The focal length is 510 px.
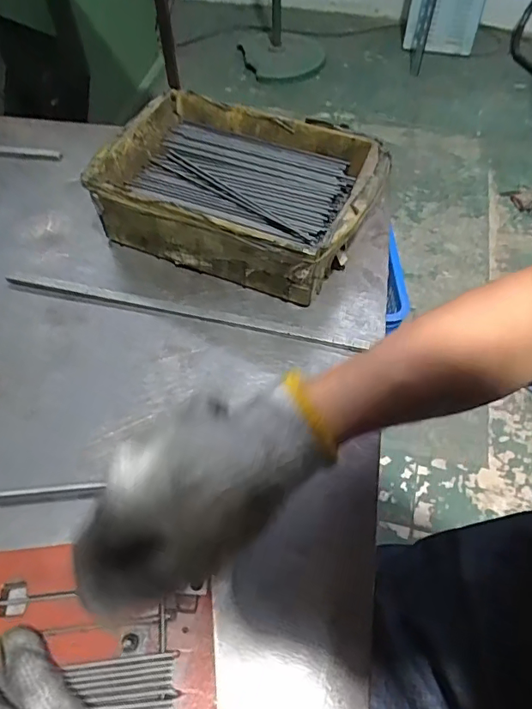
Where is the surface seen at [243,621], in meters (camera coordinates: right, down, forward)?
(-0.015, 0.172, 0.327)

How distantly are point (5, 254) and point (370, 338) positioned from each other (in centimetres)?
36.8

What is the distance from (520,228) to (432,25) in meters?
0.91

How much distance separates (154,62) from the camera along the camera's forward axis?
195.0 cm

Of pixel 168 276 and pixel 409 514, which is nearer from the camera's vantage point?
pixel 168 276

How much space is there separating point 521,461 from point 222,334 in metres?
0.94

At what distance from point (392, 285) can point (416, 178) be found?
882 millimetres

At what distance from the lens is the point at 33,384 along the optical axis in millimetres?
420

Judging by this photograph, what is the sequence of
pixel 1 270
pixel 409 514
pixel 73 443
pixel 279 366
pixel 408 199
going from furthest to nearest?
pixel 408 199 → pixel 409 514 → pixel 1 270 → pixel 279 366 → pixel 73 443

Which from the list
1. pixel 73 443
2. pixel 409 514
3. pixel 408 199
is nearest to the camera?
pixel 73 443

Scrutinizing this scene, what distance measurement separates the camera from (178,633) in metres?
0.31

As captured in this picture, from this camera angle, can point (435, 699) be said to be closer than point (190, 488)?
No

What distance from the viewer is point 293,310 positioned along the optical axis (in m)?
0.47

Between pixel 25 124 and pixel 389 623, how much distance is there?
2.238 feet

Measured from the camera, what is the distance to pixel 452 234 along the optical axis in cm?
155.6

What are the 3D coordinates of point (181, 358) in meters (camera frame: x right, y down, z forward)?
(-0.073, 0.003, 0.438)

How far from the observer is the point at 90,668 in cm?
29.7

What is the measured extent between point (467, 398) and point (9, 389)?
0.35 m

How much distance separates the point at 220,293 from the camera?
47.6 centimetres

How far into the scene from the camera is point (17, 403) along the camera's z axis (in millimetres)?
413

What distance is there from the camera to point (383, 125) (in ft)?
5.80

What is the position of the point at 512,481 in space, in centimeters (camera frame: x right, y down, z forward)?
(53.8, 27.6, 110.2)

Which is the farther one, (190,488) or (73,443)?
(73,443)
